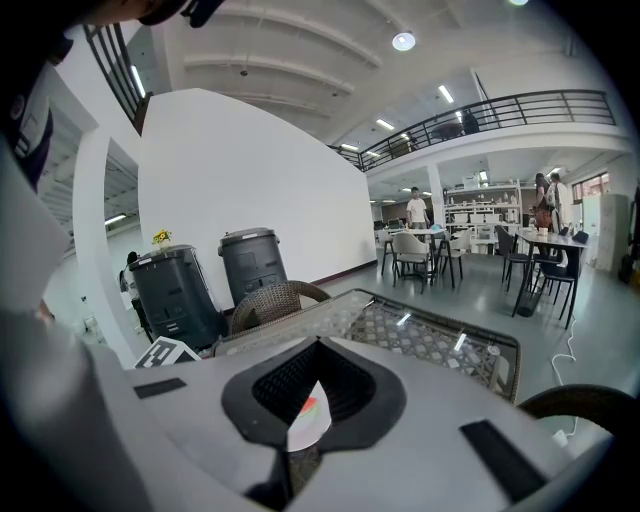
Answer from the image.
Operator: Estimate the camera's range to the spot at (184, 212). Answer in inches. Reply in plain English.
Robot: The spot at (184, 212) is at a depth of 51.5 inches.
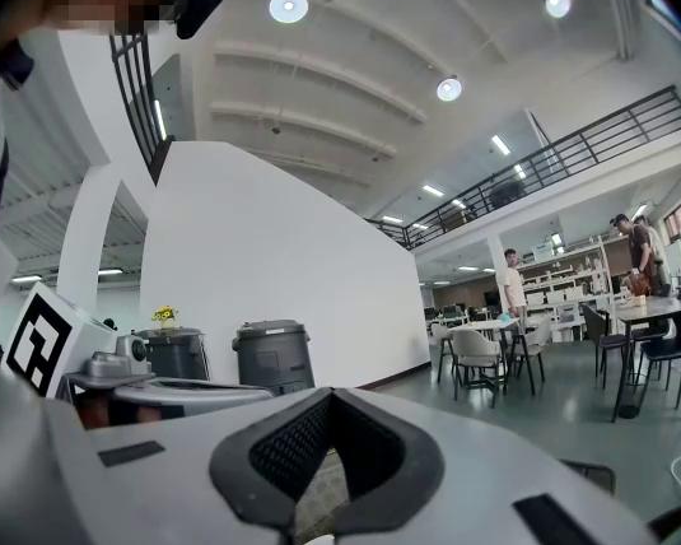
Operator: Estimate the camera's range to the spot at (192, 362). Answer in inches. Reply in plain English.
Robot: The spot at (192, 362) is at a depth of 37.9 inches.
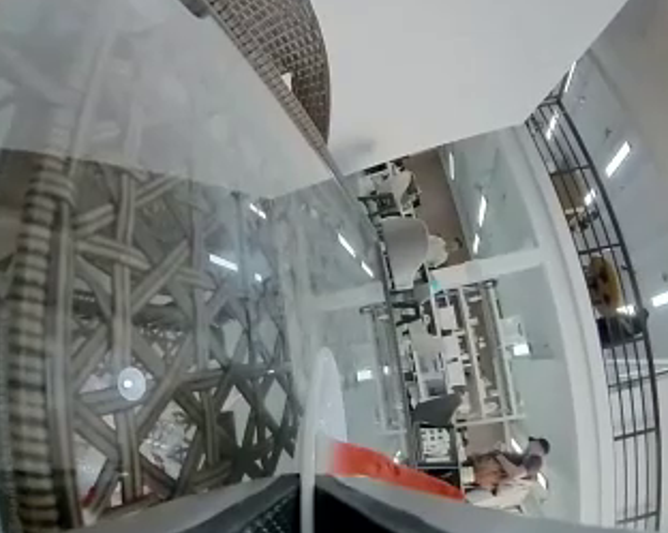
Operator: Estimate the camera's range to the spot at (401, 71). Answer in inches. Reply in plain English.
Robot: The spot at (401, 71) is at a depth of 79.7 inches.
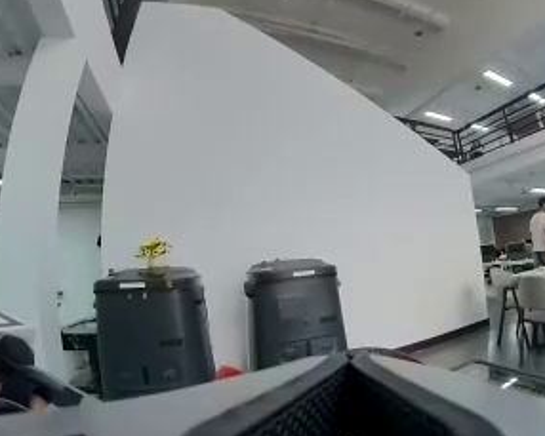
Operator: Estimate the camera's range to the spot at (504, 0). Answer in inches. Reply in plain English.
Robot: The spot at (504, 0) is at a depth of 122.7 inches.
